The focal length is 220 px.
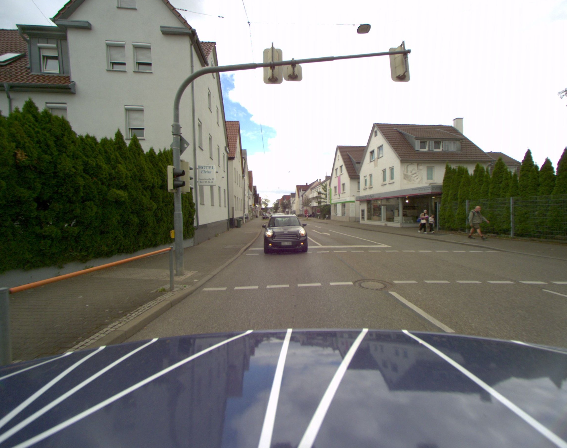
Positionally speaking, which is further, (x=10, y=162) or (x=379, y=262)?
(x=379, y=262)

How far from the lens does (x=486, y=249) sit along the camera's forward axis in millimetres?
9527

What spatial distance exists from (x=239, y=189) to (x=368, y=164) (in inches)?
633

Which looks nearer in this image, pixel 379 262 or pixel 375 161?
pixel 379 262

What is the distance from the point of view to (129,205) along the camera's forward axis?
6.64 meters

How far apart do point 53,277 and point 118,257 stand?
61.7 inches

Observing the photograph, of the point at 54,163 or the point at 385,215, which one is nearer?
the point at 54,163

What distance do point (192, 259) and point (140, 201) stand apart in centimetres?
270

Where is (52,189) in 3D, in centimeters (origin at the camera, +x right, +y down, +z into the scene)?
(-485, -73, 485)

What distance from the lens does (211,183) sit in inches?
429

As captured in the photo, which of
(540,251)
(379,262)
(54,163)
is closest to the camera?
(54,163)

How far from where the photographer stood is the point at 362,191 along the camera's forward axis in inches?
1125

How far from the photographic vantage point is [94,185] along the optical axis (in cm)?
565

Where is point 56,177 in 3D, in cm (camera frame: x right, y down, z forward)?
(-471, -98, 479)

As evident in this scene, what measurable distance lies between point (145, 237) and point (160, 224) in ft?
2.27

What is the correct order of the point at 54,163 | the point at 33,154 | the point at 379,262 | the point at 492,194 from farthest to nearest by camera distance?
the point at 492,194
the point at 379,262
the point at 54,163
the point at 33,154

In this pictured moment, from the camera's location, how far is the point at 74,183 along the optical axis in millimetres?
5243

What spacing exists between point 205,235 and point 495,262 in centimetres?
1262

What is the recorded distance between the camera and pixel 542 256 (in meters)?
8.00

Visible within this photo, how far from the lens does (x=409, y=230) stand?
734 inches

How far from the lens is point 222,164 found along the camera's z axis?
17656 mm

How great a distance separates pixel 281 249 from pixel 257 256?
50.4 inches

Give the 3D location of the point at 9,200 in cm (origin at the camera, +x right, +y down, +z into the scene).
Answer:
(-496, -44, 421)
